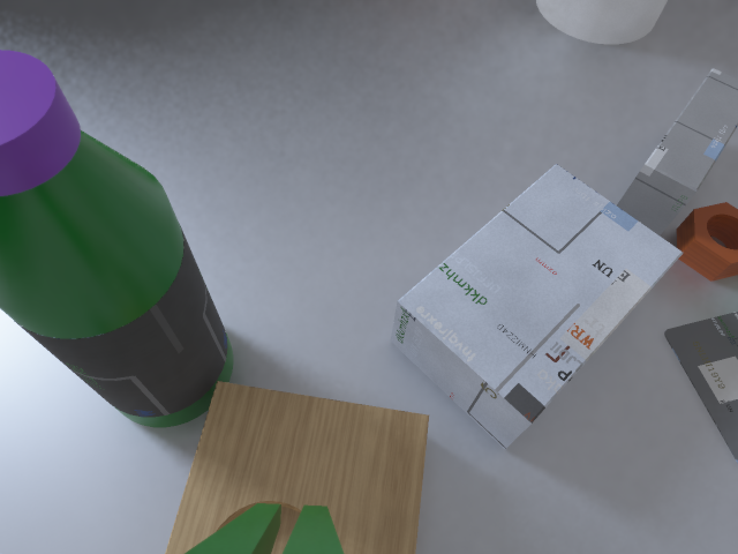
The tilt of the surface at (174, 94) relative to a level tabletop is 0°.
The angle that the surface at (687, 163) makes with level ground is 0°.
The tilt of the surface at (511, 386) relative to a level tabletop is 0°.
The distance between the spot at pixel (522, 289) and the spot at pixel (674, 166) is 9.8 centimeters.
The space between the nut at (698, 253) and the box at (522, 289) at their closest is 3.2 centimeters.
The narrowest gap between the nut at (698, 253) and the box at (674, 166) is 0.6 centimeters.
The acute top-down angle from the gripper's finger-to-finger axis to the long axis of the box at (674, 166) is 54°.
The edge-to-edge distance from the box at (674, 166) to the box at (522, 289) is 2.6 centimeters.
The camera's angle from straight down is 30°.
